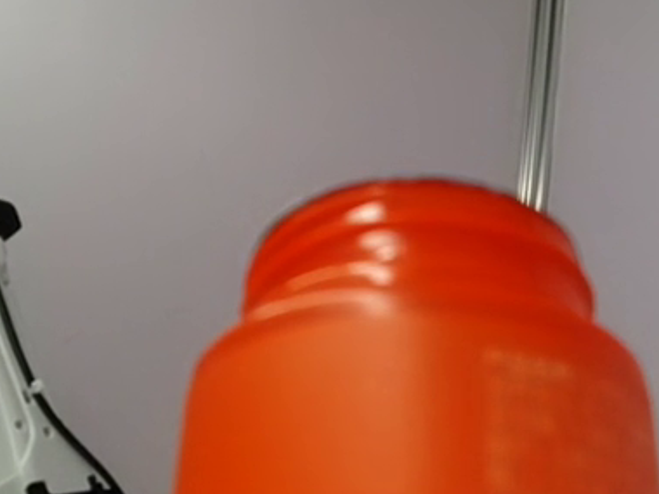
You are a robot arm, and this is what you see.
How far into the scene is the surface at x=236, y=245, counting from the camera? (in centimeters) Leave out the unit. 95.4
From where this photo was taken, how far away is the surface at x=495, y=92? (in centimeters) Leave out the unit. 112.1
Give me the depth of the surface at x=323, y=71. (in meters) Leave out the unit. 1.007
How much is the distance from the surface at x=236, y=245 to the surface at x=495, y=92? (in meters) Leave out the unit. 0.405
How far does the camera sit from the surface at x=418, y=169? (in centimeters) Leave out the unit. 106.3
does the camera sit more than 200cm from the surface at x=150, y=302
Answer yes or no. no
